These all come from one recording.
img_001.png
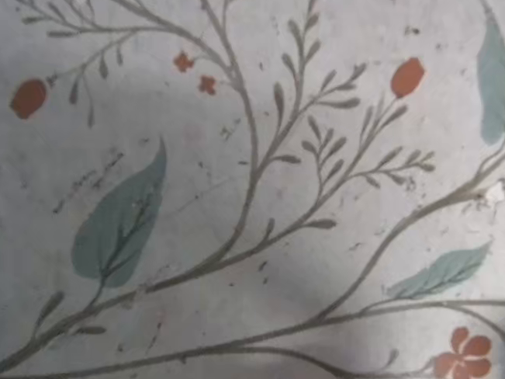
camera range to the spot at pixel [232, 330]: 0.120 m
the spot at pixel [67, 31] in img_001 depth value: 0.116 m
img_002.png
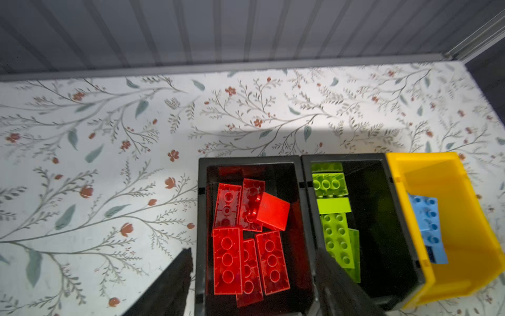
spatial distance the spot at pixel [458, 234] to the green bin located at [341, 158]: 0.195 m
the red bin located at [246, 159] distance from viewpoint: 0.203 m
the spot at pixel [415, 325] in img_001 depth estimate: 0.124 m
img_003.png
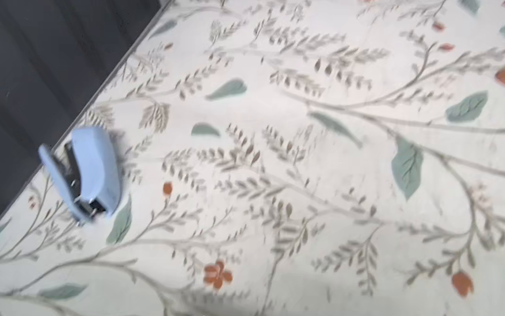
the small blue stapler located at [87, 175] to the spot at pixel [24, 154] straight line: 0.154 m
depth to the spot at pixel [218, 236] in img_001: 0.119 m
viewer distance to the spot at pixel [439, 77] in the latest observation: 0.217 m
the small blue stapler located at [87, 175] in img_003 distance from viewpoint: 0.178 m
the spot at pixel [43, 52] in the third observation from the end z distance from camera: 0.116 m
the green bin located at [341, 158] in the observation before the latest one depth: 0.222 m
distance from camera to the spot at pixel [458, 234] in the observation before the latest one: 0.240 m
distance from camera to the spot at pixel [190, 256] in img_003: 0.163 m
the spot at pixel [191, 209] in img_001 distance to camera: 0.119 m
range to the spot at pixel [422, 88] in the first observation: 0.123 m
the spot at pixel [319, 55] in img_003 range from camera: 0.251 m
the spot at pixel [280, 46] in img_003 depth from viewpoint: 0.266 m
